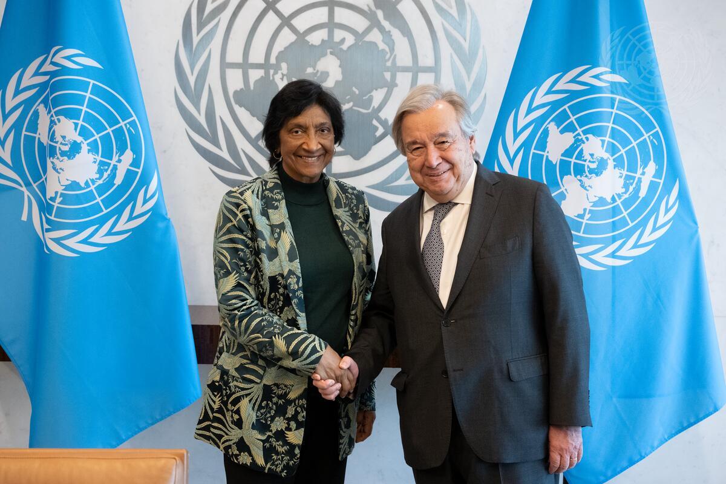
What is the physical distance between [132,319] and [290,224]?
2.78 feet

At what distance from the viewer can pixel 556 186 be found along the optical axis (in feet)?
7.29

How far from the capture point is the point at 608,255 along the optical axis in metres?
2.21

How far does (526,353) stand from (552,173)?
90 centimetres

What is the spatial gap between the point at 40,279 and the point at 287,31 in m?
1.39

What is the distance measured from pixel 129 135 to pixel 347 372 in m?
1.24

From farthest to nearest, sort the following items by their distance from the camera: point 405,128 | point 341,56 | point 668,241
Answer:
1. point 341,56
2. point 668,241
3. point 405,128

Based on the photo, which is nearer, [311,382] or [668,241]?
[311,382]

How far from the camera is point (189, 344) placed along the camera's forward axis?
2287mm

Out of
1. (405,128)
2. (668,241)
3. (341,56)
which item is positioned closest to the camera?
(405,128)

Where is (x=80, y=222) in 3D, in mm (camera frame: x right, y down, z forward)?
(-1025, -71, 2219)

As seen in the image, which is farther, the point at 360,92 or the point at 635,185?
the point at 360,92

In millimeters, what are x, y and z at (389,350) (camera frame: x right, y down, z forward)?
(82, 331, 1859)

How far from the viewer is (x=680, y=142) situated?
2541 millimetres

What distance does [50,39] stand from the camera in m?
2.23

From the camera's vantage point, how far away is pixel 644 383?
2.19 m

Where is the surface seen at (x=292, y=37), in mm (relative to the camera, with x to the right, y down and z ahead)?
(-299, -868, 2590)

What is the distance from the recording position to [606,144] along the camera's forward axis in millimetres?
2186

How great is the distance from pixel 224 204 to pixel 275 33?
1130 millimetres

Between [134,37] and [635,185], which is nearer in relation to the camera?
[635,185]

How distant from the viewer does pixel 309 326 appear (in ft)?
5.81

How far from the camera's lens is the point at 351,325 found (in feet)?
6.03

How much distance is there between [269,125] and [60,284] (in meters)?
1.01
